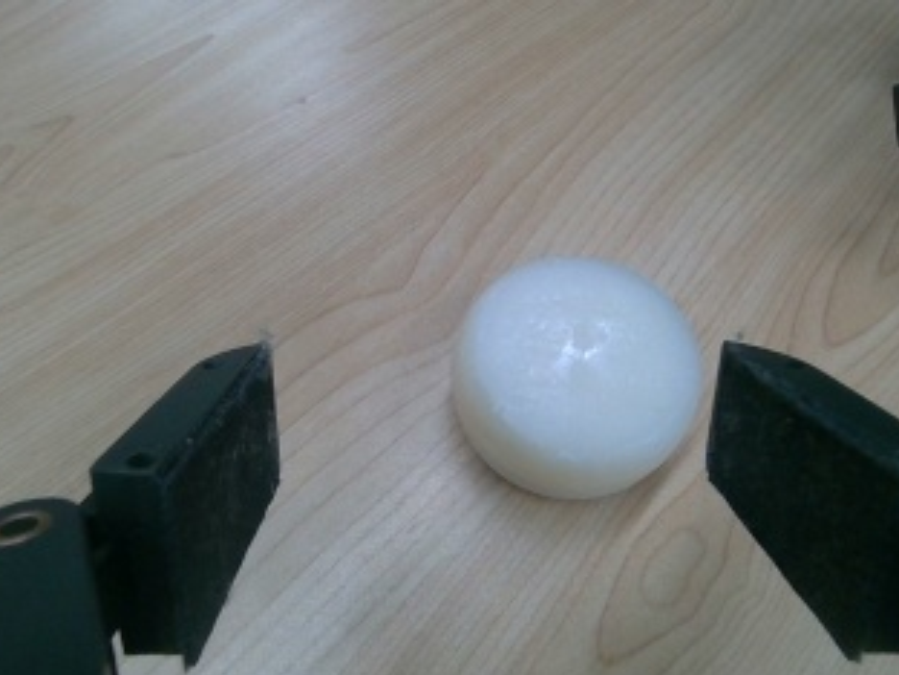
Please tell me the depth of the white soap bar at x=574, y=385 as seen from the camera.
6.1in

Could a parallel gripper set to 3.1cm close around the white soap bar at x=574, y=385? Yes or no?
No

